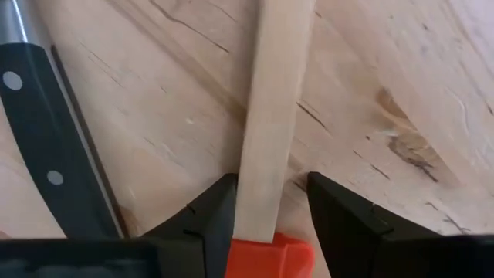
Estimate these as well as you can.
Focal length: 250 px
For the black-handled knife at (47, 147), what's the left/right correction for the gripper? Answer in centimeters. 8.5 cm left or so.
